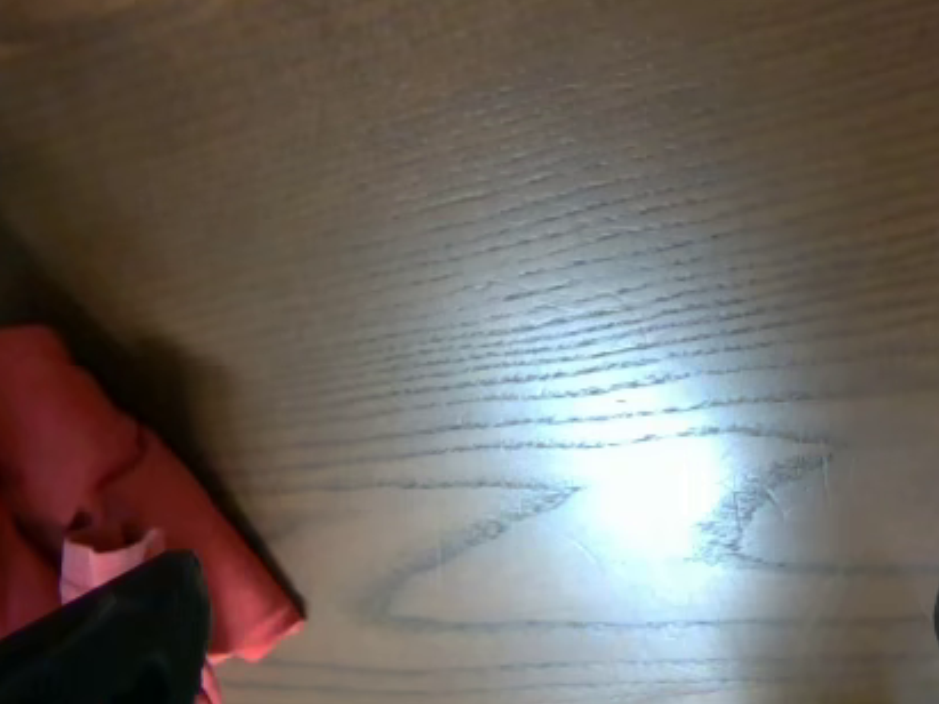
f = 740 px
the cloth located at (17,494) side-to-side offset from the jaws: left 0.181m
